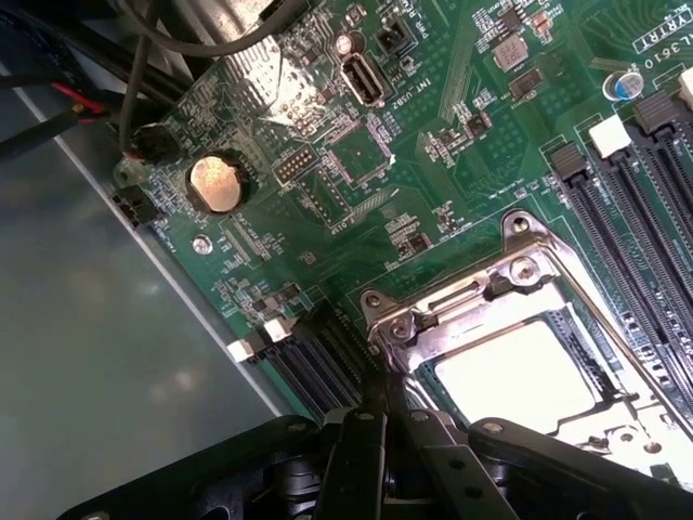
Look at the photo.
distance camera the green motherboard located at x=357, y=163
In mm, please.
It's about 137 millimeters away.
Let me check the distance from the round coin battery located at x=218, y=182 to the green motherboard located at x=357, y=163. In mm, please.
Roughly 50 millimeters.
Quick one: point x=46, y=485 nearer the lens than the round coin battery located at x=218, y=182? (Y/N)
Y
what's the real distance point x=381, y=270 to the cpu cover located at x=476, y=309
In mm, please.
About 34 millimeters apart.
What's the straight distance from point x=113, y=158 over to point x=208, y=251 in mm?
They're about 53 millimeters apart.
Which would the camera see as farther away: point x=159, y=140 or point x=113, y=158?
Point x=113, y=158 is the more distant one.
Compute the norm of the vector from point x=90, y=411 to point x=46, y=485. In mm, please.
Roughly 21 millimeters.
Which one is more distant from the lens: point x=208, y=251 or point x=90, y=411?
Point x=208, y=251 is further away.
